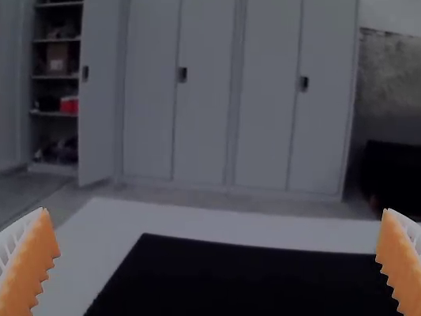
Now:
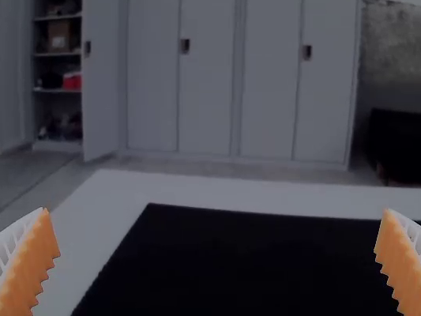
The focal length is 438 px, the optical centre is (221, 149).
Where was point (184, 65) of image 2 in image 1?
[180, 94]
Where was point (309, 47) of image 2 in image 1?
[306, 78]
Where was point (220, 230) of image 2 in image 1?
[214, 262]
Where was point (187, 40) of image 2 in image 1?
[185, 69]
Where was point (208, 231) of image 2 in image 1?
[202, 263]
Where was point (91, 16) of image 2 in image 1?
[90, 41]
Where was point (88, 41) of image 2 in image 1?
[86, 66]
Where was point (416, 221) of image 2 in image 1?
hidden
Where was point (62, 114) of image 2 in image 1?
[58, 138]
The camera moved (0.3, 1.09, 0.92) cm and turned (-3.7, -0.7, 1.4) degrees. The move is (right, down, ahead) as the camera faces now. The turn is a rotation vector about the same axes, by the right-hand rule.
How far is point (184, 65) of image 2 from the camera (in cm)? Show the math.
In image 1: (180, 94)
Lens distortion: small
Corrected for the turn = (180, 94) rotated by (3.7, 0.7, -1.4) degrees = (183, 66)
Disparity in x = 183 - 184 = -1 px, too small to triangulate
Depth: about 351.7 cm
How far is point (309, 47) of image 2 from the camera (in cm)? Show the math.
In image 1: (306, 78)
Lens distortion: too large to triangulate
Depth: about 334.1 cm
